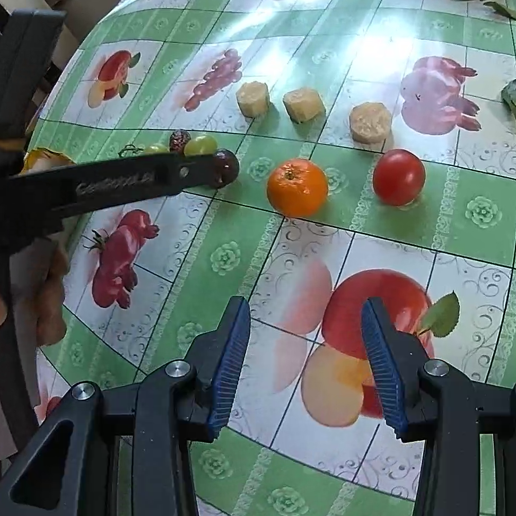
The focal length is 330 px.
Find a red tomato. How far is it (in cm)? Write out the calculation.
Pixel: (399, 173)
Endpoints: (386, 203), (411, 152)
Apparent size = sqrt((411 - 386)**2 + (203 - 152)**2) = 57 px
Physical size ~ 3.2 cm
Depth = focal length * physical size / apparent size = 330 * 3.2 / 57 = 18.5 cm
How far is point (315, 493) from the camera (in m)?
0.132
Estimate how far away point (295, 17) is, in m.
0.321
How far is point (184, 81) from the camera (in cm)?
32.4
